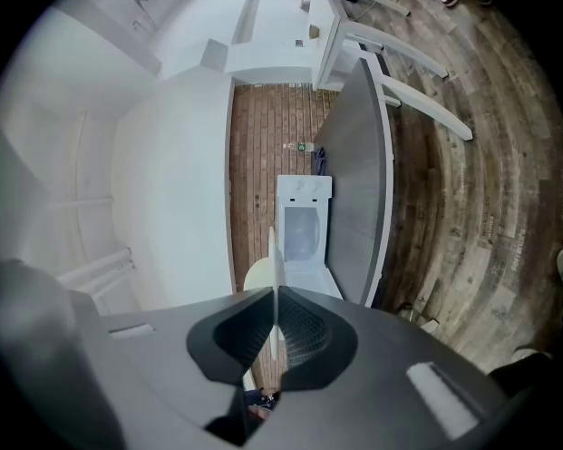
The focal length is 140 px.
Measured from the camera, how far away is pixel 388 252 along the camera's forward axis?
110.7 cm

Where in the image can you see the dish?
(275, 272)

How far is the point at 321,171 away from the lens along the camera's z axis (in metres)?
0.746

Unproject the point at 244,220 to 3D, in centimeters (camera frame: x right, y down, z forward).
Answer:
(-32.3, -3.5, 116.4)

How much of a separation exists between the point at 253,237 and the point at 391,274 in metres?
1.327

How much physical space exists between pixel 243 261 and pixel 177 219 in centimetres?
72.2

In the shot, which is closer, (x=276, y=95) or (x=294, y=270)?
(x=294, y=270)

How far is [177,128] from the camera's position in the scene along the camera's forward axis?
886 millimetres

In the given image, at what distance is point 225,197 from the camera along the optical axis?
100.9cm

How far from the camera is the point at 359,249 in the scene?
0.393 meters

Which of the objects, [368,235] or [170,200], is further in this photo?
[170,200]

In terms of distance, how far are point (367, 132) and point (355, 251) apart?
0.367 meters

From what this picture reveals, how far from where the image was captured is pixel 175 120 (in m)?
0.868

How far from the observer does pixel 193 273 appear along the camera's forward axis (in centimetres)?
114.5

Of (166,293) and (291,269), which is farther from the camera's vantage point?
(166,293)

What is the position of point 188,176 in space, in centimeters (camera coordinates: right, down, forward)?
(-77.8, -40.2, 97.1)

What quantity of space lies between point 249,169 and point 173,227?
0.875 meters

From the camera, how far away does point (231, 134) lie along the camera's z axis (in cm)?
102.7
